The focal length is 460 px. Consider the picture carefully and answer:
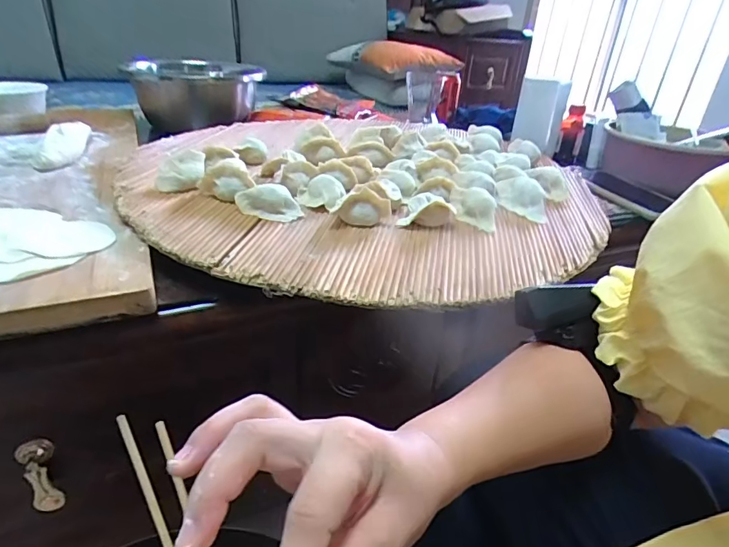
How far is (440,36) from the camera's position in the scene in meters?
2.012

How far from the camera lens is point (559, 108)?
0.865m

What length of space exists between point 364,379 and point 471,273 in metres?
0.224

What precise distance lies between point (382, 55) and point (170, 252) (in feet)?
5.374

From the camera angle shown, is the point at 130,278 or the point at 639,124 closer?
the point at 130,278

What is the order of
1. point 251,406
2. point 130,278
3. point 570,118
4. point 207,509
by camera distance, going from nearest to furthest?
point 207,509 < point 251,406 < point 130,278 < point 570,118

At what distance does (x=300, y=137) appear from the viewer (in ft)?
2.189

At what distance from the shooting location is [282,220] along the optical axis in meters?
0.488

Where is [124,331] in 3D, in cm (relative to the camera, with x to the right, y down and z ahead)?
(-20.1, 4.9, 38.9)

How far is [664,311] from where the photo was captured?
0.849ft

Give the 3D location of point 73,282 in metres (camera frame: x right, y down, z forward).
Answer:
(-0.234, 0.007, 0.372)

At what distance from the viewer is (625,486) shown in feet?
1.207

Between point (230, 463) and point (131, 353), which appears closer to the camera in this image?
point (230, 463)

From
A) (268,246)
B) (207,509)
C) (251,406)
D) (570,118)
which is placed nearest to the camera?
(207,509)

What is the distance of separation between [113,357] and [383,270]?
0.251 m

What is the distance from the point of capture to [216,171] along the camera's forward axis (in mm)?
502

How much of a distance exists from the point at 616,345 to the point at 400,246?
219 mm

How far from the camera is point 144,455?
1.342 feet

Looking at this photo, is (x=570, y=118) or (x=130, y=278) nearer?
(x=130, y=278)

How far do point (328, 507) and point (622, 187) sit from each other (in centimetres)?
70.7

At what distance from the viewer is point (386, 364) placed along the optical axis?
1.973 feet

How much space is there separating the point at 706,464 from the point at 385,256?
0.312 metres

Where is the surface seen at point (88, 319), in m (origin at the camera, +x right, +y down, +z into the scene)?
(-0.215, 0.036, 0.361)
